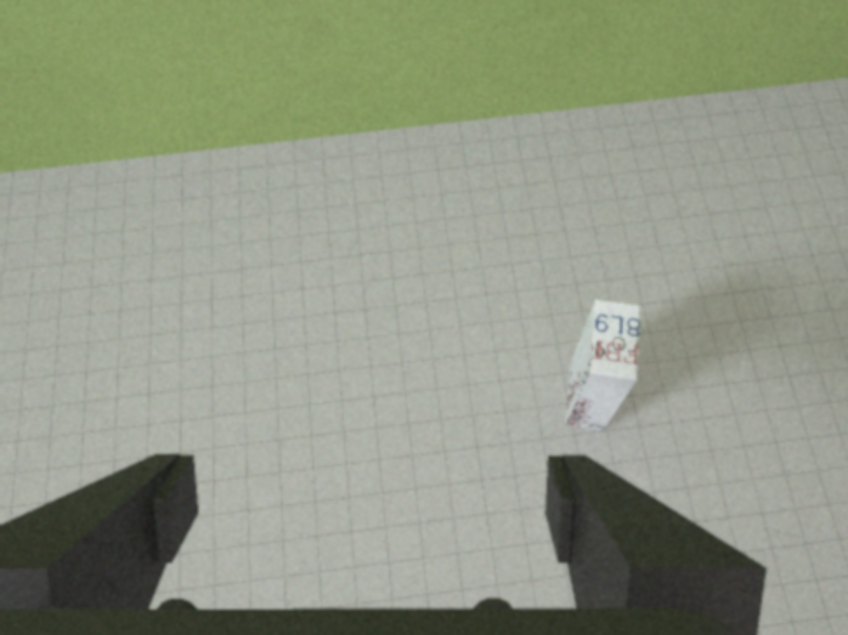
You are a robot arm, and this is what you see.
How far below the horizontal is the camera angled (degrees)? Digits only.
67
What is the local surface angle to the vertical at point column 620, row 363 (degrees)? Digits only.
90
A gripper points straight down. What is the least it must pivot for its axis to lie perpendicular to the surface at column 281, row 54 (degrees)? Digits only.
90
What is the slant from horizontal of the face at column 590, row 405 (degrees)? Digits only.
90
